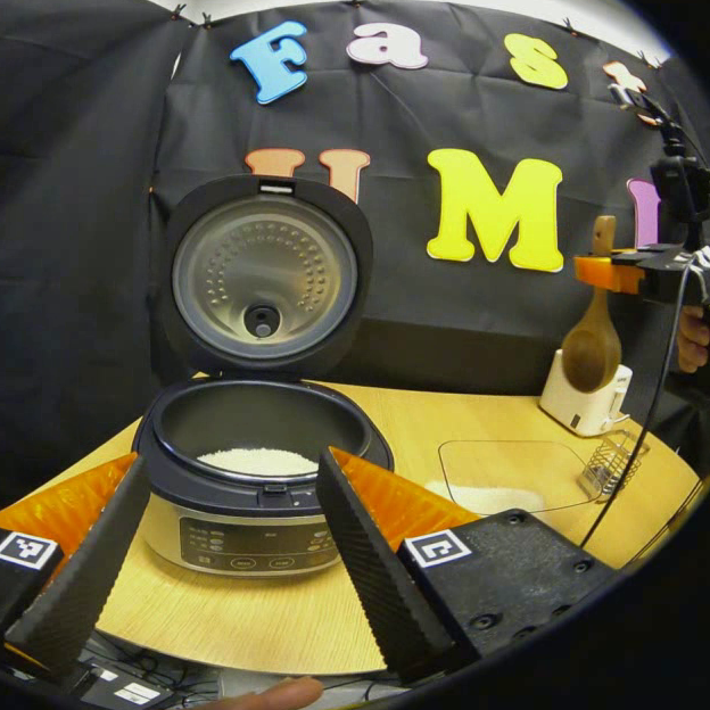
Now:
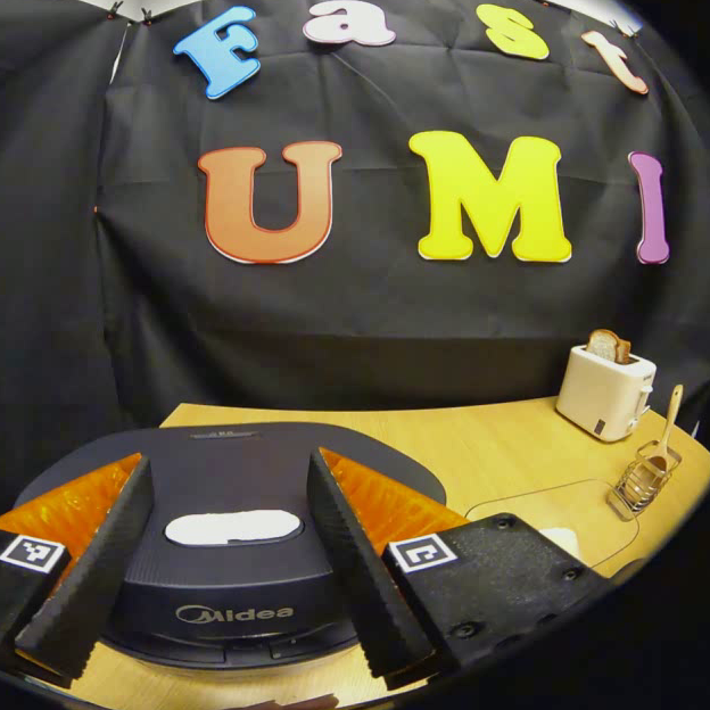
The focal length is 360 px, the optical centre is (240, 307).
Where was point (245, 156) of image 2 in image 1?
[286, 156]
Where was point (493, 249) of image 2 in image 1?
[491, 255]
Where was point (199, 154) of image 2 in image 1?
[247, 150]
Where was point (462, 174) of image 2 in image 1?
[471, 188]
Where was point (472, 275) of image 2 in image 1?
[472, 276]
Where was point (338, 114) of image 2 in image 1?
[370, 127]
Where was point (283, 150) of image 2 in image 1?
[320, 155]
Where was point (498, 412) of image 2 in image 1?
[480, 403]
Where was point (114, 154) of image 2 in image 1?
[171, 144]
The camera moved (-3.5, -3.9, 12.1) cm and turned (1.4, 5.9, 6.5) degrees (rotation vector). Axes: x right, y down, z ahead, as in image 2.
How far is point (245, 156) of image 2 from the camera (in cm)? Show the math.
In image 1: (286, 156)
Lens distortion: too large to triangulate
Depth by eye ≈ 81.5 cm
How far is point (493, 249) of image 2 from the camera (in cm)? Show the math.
In image 1: (491, 255)
Lens distortion: too large to triangulate
Depth by eye ≈ 62.0 cm
